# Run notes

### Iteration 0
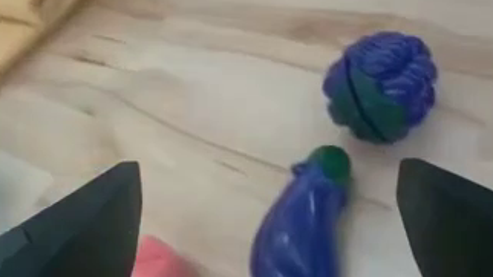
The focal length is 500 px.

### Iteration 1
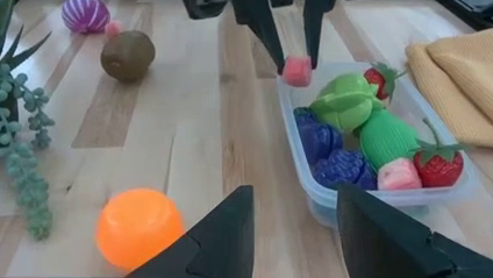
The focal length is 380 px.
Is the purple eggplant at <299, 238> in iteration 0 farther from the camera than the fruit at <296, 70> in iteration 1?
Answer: No.
